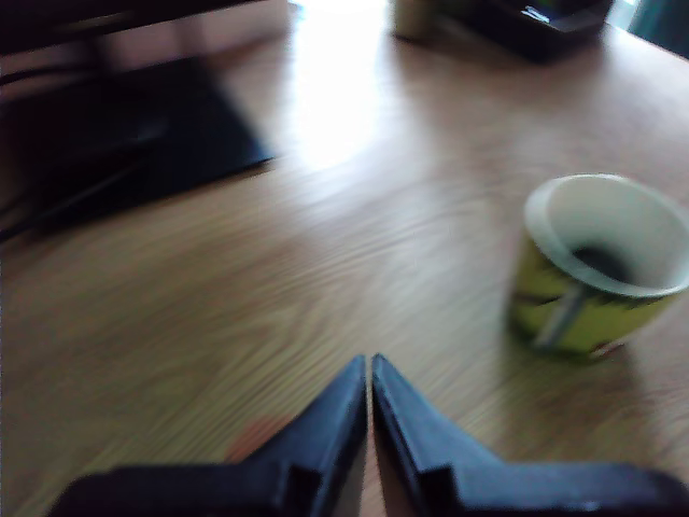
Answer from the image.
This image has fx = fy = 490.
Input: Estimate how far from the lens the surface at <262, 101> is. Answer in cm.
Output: Somewhere near 44.3 centimetres.
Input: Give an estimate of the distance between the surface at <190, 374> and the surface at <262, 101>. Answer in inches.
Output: Around 10.5 inches, point to point.
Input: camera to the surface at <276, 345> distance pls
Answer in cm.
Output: It's 28.8 centimetres away.
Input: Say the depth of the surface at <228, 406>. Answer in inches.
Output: It's 10.3 inches away.
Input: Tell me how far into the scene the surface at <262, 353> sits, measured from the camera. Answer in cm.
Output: That's 28.4 centimetres.
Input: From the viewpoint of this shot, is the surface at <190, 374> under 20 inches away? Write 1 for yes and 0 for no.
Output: 1
